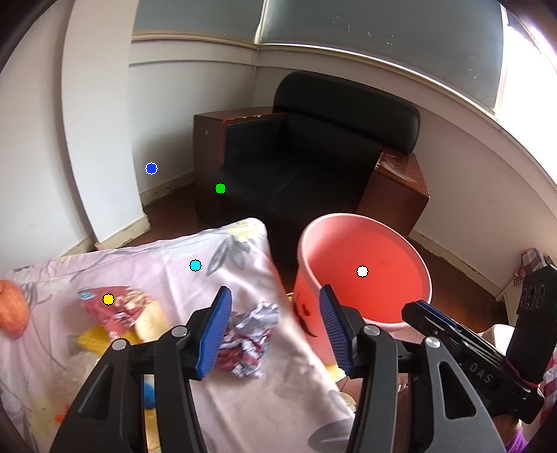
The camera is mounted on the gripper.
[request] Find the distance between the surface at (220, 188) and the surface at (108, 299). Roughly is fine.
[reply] 27 in
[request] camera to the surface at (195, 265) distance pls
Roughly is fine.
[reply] 11 in
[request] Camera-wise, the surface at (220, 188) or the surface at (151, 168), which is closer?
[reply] the surface at (220, 188)
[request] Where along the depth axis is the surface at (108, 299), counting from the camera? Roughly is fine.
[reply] 7 in
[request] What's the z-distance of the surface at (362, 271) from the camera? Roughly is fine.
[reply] 17 in
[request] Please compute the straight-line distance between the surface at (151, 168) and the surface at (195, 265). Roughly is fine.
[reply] 42 in
